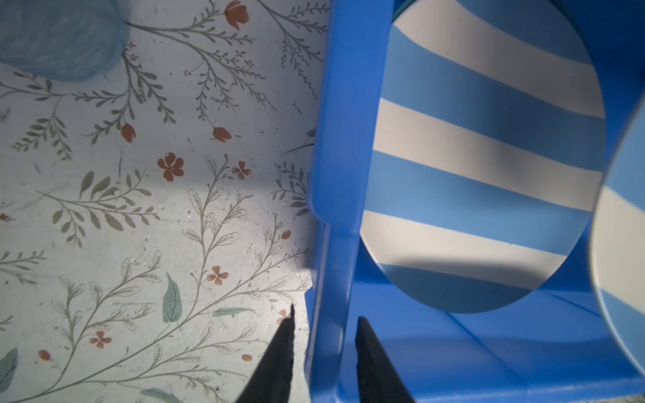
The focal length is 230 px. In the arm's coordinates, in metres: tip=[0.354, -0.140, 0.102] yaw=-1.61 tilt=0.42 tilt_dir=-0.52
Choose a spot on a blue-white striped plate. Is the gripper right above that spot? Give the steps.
Blue-white striped plate: at (484, 183)
Spot straight below the gripper: (320, 332)
Gap right in the image ≈ 0.124 m
Gap up in the image ≈ 0.055 m
Image right, in the arm's axes = (cos(yaw), sin(yaw)) = (cos(-1.61), sin(-1.61)) = (-0.039, -0.999)
Image up, in the arm's axes = (-sin(yaw), cos(yaw)) = (0.999, -0.039)
Move = gap right × image right + gap up × image up = 0.124 × (-0.039, -0.999) + 0.055 × (0.999, -0.039) = (0.050, -0.126) m
Target = tip + move = (0.354, -0.140) + (0.050, -0.126) = (0.404, -0.266) m
Length of the move = √(0.050² + (-0.126)²) = 0.136 m
Lined up (within 0.02 m)? 0.136 ≥ 0.02, so no
